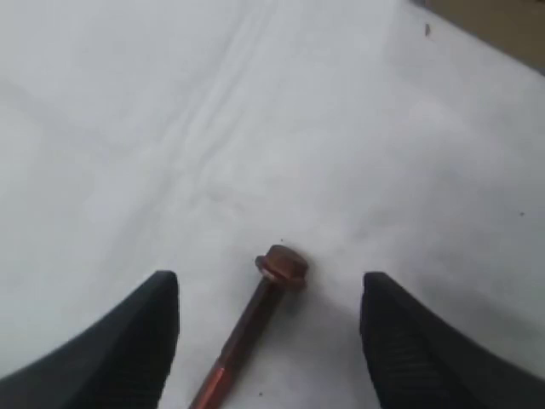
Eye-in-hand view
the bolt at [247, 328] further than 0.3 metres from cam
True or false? false
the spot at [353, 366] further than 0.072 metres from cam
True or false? true
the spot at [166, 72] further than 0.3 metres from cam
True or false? false
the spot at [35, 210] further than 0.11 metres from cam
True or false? true
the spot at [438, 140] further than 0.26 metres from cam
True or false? false
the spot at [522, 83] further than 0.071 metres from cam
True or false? true
